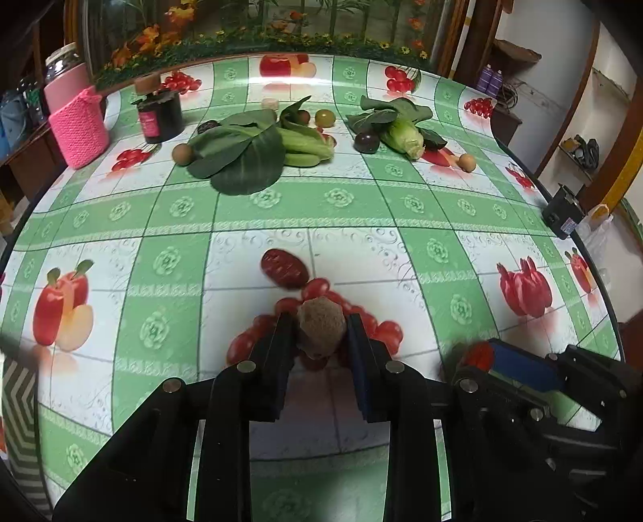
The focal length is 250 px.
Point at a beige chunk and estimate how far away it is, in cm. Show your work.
Location: (322, 323)
Edge pixels: (321, 297), (323, 357)
Apparent size = sqrt((323 - 321)^2 + (357 - 297)^2) = 60 px
Physical size: about 2.9 cm
Distance = focal length * physical size / apparent size = 250 * 2.9 / 60 = 12.1 cm
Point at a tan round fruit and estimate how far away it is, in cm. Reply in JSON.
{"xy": [467, 164], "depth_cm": 25.6}
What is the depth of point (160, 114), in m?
0.206
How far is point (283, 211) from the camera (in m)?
0.179
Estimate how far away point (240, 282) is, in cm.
14.2
